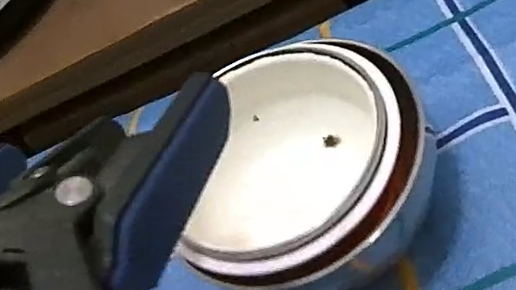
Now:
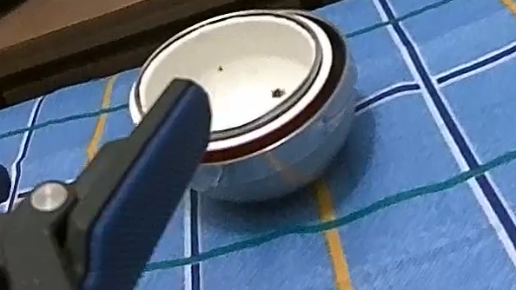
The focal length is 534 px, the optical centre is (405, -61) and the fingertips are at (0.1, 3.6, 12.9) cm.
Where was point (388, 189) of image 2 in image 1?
[489, 261]
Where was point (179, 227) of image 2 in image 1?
out of view
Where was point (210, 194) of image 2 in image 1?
out of view
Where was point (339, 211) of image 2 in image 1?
out of view
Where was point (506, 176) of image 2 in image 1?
out of view
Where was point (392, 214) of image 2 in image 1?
out of view
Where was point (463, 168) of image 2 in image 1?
out of view
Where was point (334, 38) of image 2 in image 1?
[396, 81]
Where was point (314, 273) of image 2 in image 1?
out of view
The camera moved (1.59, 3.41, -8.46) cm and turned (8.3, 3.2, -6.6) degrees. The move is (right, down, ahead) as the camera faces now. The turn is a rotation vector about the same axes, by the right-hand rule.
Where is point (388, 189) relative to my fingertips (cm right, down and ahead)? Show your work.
Same point in image 1: (489, 261)
Lens distortion: too large to triangulate
Depth by eye ~ 25.7 cm
Right of the camera ~ -0.9 cm
Down from the camera ~ 13.0 cm
From the fingertips = (right, down, depth) - fingertips = (-0.9, 13.0, 25.7) - (0.1, 3.6, 12.9) = (-1.0, 9.4, 12.8) cm
Between the fingers? no
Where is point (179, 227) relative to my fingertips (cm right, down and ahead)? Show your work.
Same point in image 1: out of view, so can't triangulate
Depth by eye ~ 25.4 cm
Right of the camera ~ -13.0 cm
Down from the camera ~ 16.5 cm
From the fingertips = (right, down, depth) - fingertips = (-13.0, 16.5, 25.4) - (0.1, 3.6, 12.9) = (-13.1, 12.9, 12.5) cm
Between the fingers? no
